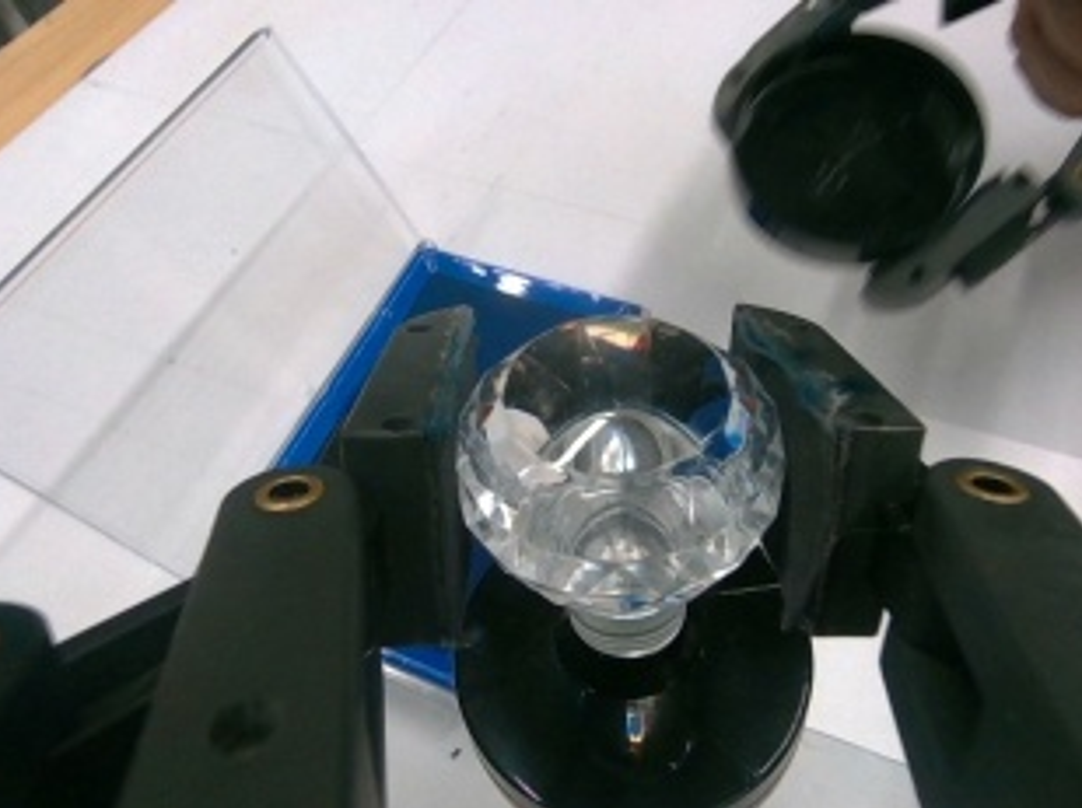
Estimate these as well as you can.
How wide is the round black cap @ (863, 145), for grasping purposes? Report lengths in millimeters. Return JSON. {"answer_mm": 53}
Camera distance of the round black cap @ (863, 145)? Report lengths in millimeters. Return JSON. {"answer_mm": 166}
